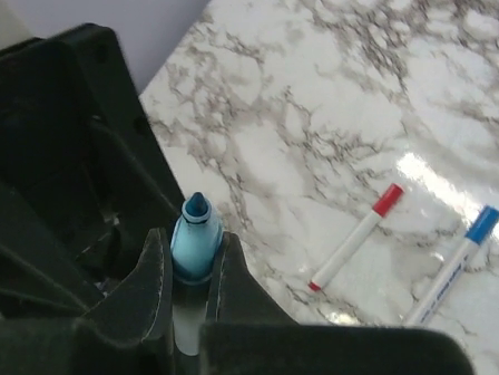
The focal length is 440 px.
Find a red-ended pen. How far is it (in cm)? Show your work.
Pixel: (326, 272)
Endpoints: (312, 289), (399, 186)
Span in the image = √((399 - 312)² + (289 - 186)²) = 135 px
Actual span ≈ 12.3 cm
Depth = focal length × actual span / span in the image = 440 × 12.3 / 135 = 40.1 cm
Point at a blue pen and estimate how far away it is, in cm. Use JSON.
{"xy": [487, 219], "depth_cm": 33.4}
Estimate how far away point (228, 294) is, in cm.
9.0
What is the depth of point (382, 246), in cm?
38.8
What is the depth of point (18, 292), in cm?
17.0
